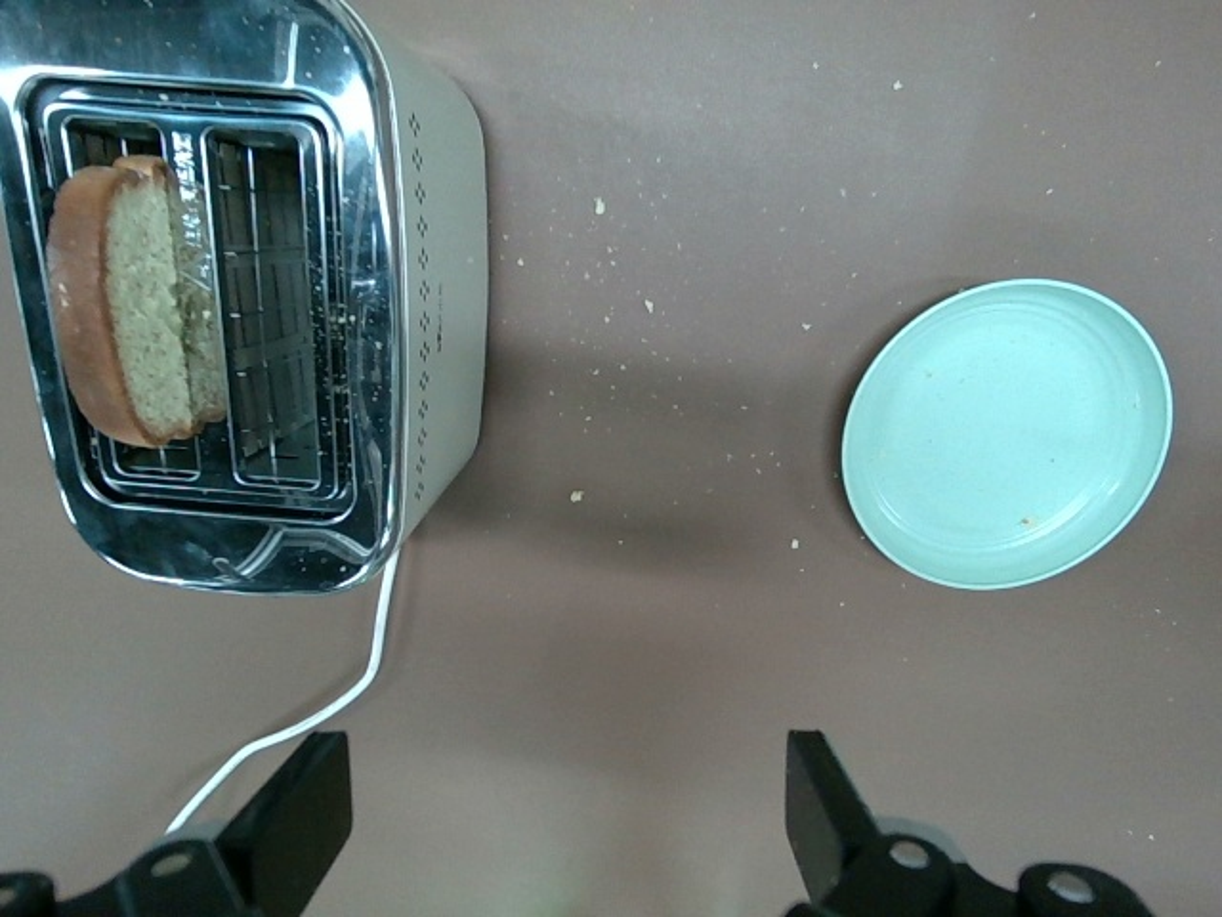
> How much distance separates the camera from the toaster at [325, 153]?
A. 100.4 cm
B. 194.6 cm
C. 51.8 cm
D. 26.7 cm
D. 26.7 cm
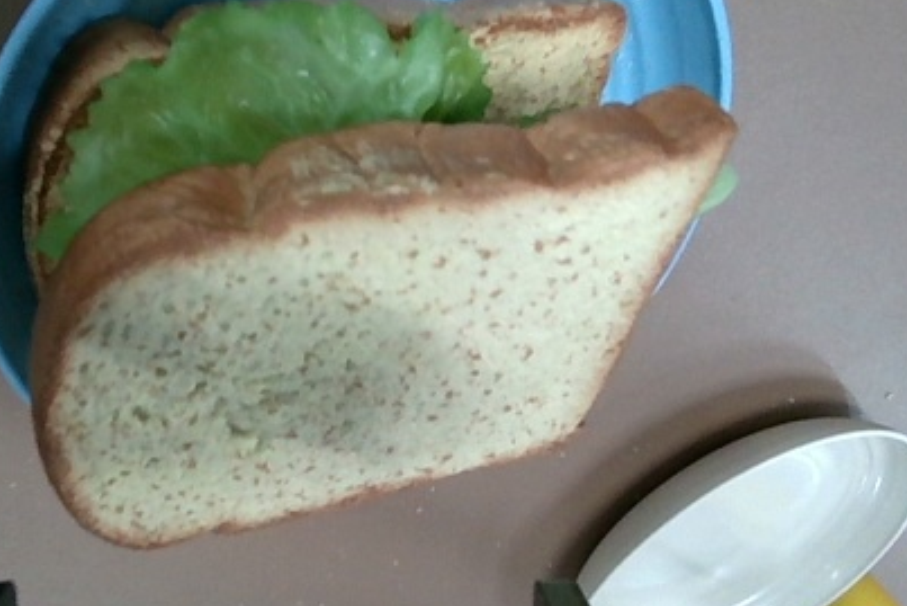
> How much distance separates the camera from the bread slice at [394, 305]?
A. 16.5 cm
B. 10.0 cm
A. 16.5 cm
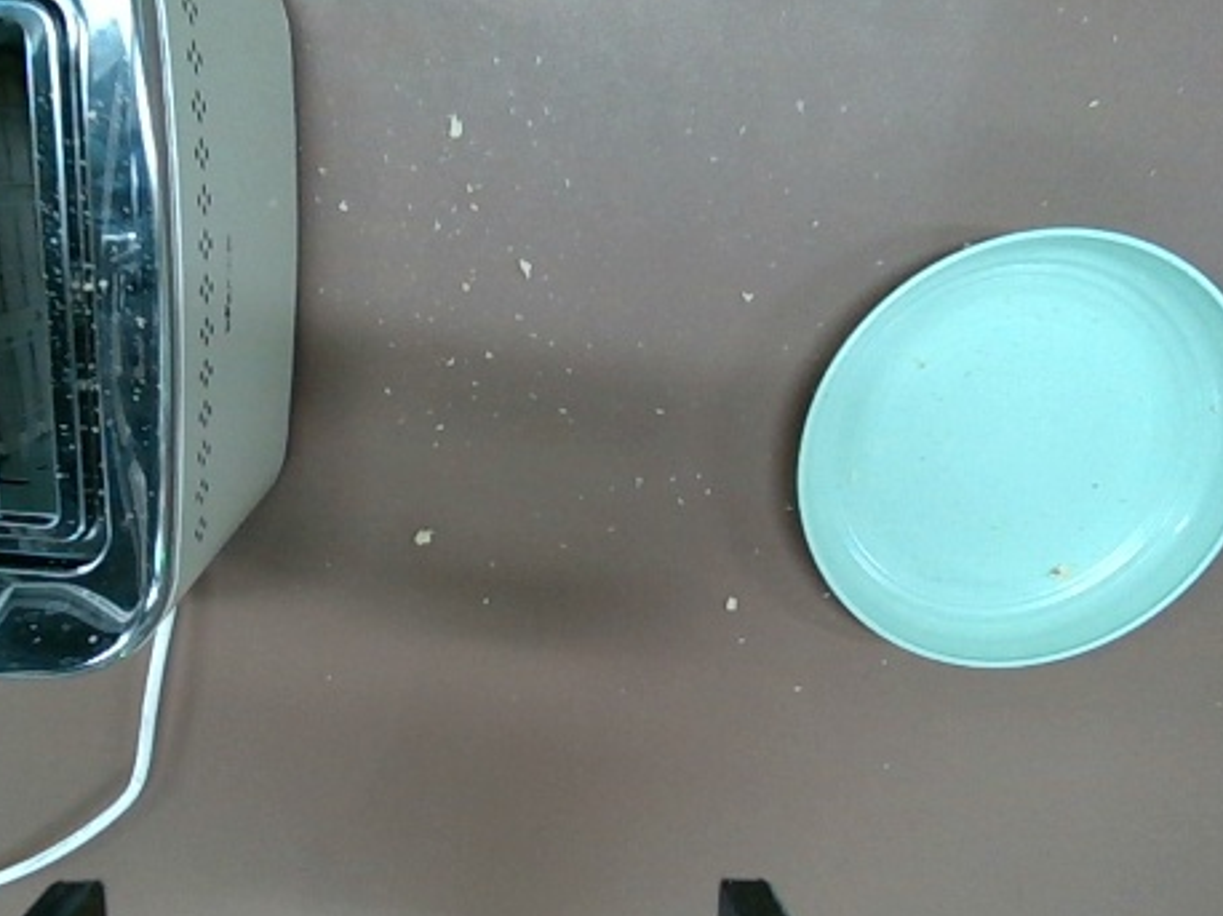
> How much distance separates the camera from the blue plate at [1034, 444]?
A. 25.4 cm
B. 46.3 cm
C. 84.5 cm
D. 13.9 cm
B. 46.3 cm
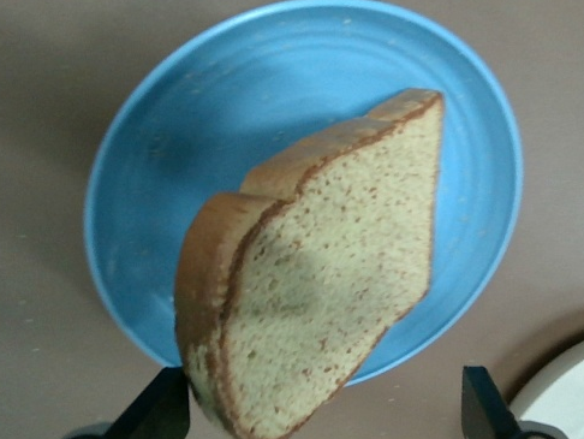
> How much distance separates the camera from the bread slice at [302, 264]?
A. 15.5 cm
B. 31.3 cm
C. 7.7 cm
A. 15.5 cm
